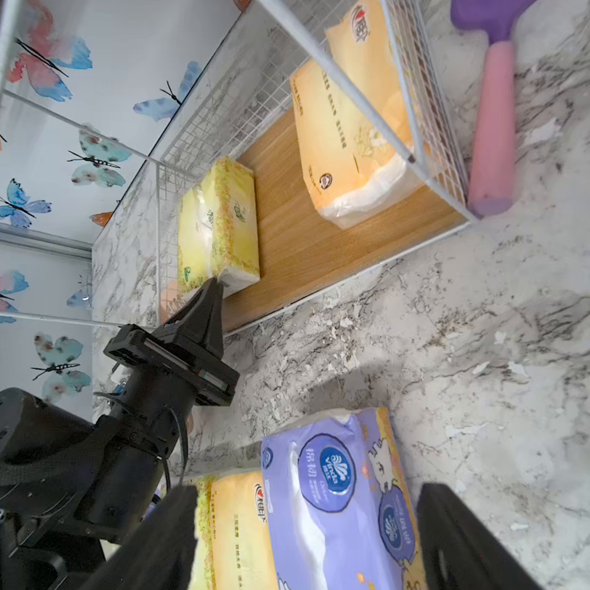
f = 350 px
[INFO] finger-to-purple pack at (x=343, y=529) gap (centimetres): 14.8
